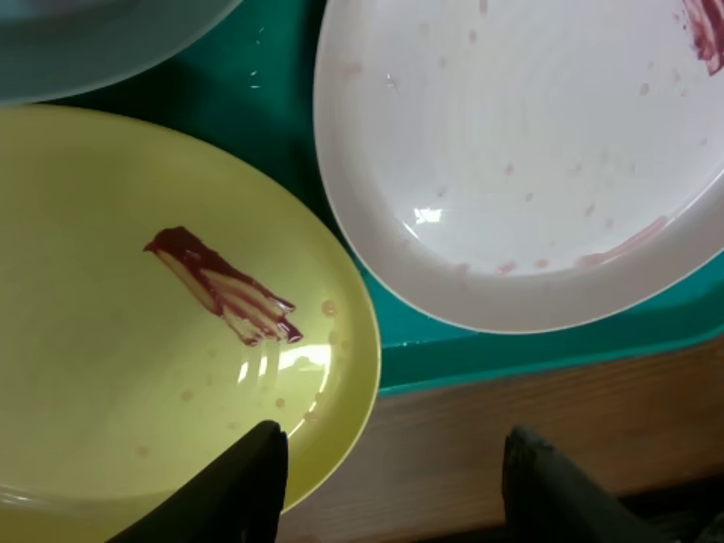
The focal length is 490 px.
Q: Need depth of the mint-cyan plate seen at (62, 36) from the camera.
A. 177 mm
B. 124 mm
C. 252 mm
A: B
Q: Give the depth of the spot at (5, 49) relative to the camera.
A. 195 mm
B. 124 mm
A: B
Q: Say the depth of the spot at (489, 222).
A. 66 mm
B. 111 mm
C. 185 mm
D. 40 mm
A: C
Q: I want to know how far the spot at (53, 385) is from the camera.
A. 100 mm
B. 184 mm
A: B
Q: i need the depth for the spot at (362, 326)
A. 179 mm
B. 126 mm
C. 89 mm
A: A
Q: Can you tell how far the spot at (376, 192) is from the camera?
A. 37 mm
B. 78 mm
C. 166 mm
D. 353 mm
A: C
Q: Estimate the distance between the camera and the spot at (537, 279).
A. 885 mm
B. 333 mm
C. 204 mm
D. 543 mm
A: C
